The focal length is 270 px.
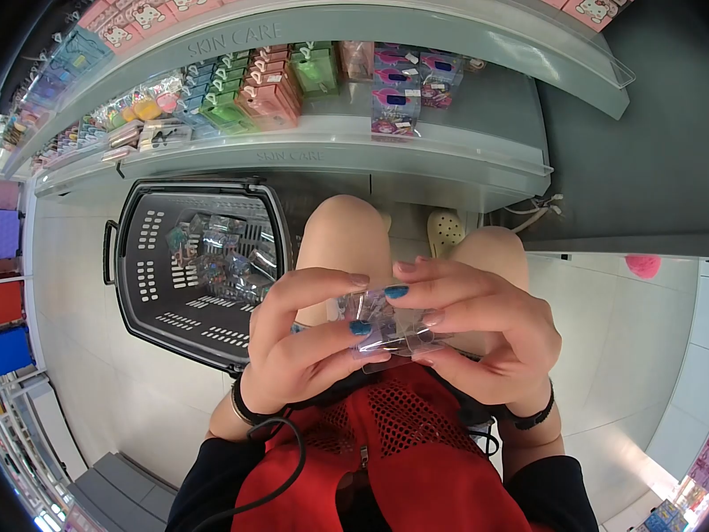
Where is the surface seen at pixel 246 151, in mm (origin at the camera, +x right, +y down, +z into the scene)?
(-208, -219, 459)

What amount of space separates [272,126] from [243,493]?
0.533 m

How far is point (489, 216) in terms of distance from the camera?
2.617ft

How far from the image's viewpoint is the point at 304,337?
0.126m

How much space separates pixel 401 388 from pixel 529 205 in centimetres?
54.1

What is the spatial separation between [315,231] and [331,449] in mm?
262

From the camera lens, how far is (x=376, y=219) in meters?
0.361

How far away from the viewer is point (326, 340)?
5.01 inches

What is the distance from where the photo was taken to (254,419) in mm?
233

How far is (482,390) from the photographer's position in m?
0.143

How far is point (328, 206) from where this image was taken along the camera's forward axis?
350mm

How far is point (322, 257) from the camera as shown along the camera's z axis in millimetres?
330

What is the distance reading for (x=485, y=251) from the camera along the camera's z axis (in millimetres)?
317

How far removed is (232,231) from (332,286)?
2.618 ft

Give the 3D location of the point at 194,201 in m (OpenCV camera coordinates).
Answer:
(-0.468, -0.191, 0.684)

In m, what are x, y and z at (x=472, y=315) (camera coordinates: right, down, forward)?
(0.054, 0.023, 0.116)
